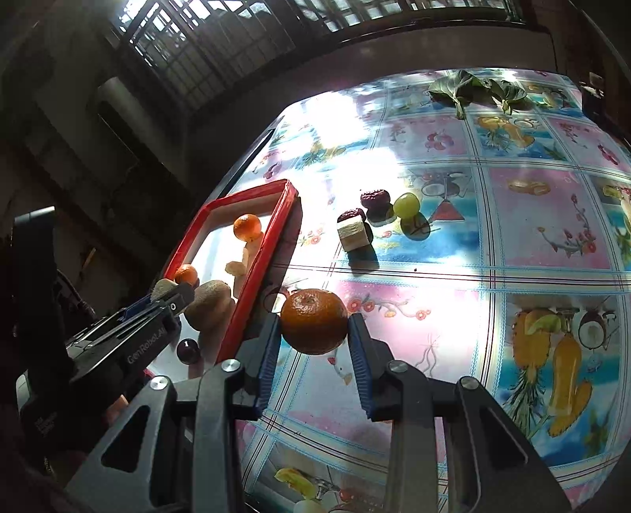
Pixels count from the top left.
front-most of the spot at pixel (356, 77), the spot at pixel (258, 264): The spot at pixel (258, 264).
front-most of the spot at pixel (118, 145), the spot at pixel (183, 136): The spot at pixel (118, 145).
front-most of the spot at pixel (436, 225), the spot at pixel (148, 131): The spot at pixel (436, 225).
the spot at pixel (497, 282) observed depth: 5.6 inches.
distance the spot at pixel (356, 77) to the spot at pixel (148, 131): 60.2 inches.
the spot at pixel (436, 225) to the spot at pixel (183, 136) dist: 83.0 inches.
